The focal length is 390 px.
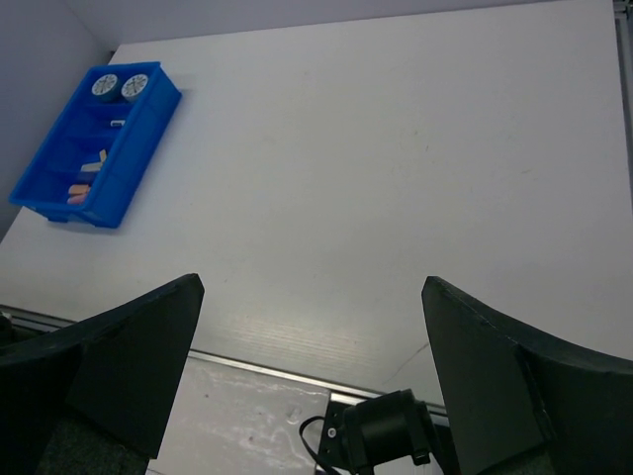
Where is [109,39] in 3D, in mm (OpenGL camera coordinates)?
(-568, 514, -1010)

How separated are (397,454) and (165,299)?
0.274 meters

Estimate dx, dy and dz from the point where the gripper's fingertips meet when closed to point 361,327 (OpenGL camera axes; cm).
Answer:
(5.4, -10.5, -37.1)

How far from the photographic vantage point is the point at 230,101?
0.791 m

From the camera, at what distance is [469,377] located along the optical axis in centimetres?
10.1

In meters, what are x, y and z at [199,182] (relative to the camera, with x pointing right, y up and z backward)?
(-0.233, 0.096, -0.717)

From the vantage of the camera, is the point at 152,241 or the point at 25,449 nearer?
the point at 25,449

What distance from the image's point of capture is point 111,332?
0.091 m

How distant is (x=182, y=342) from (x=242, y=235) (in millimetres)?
514

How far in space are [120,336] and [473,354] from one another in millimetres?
88

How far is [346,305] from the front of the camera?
539 millimetres

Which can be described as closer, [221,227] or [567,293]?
[567,293]

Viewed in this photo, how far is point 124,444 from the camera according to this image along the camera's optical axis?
0.096m

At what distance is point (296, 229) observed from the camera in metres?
0.615

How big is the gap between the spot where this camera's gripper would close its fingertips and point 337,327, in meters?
0.395

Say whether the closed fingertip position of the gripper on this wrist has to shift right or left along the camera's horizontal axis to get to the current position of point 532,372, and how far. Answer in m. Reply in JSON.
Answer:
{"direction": "right", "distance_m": 0.043}

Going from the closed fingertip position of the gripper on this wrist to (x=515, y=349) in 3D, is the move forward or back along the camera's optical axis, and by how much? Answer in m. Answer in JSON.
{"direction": "back", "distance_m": 0.071}

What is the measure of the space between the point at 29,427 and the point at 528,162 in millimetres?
615

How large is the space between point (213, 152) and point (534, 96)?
56.2 centimetres

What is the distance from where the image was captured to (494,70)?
0.645m

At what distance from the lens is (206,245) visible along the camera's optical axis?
2.129ft

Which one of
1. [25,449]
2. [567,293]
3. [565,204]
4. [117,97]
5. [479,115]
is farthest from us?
[117,97]

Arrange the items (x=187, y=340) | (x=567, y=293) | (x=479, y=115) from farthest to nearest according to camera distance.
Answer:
(x=479, y=115), (x=567, y=293), (x=187, y=340)

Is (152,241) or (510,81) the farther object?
(152,241)

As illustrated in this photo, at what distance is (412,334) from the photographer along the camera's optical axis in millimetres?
498

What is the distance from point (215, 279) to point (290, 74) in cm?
43.7

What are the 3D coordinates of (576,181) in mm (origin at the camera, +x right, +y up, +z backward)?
(343, 73, -526)
